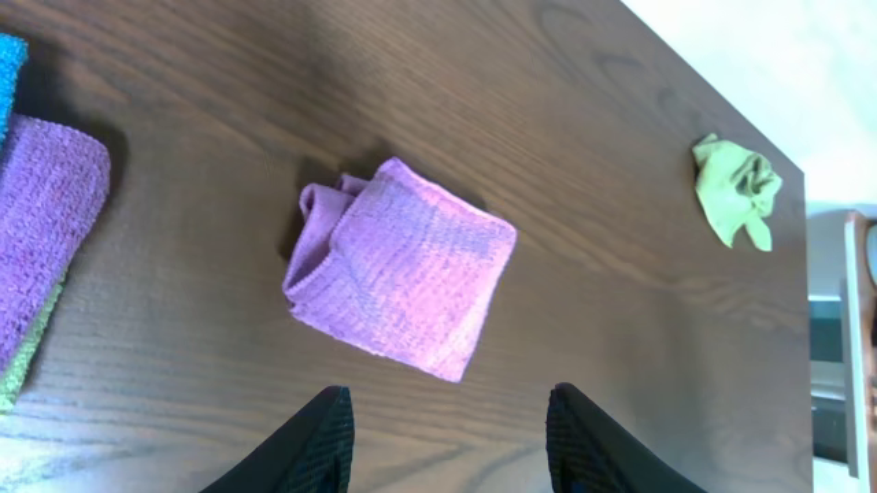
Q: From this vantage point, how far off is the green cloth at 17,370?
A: 7.8 inches.
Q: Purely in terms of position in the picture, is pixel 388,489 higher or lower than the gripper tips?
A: Lower.
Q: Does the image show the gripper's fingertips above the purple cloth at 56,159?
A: No.
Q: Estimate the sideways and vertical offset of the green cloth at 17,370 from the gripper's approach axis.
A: Left: 7.4 inches and down: 2.5 inches.
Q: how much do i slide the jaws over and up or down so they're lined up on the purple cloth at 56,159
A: Left: 6.6 inches and up: 0.9 inches.
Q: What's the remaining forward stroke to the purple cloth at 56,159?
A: 4.7 inches.
